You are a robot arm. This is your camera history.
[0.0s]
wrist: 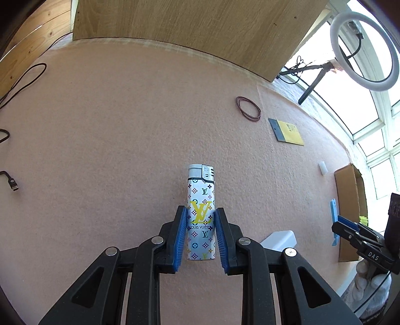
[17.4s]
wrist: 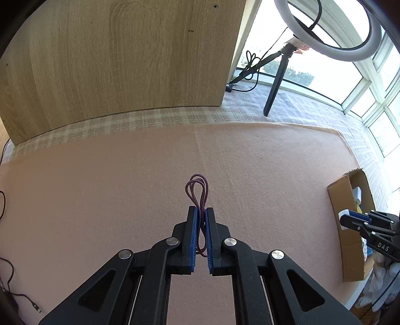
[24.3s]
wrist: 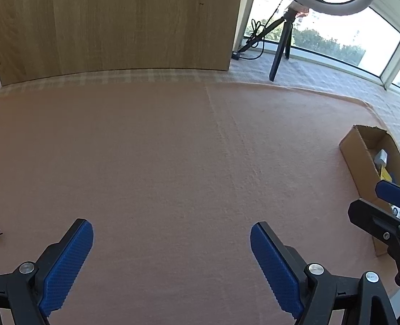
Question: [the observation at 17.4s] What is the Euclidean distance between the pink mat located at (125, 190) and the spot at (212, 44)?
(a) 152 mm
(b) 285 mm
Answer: b

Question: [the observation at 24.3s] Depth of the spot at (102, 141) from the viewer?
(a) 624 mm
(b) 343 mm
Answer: b

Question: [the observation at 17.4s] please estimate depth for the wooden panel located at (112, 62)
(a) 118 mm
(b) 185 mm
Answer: b

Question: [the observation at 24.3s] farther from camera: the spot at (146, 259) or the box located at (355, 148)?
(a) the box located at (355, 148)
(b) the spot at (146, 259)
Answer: a

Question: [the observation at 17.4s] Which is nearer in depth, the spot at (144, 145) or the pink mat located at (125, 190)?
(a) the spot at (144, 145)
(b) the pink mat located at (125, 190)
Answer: b

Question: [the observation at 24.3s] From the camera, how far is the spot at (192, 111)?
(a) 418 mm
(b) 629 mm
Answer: a

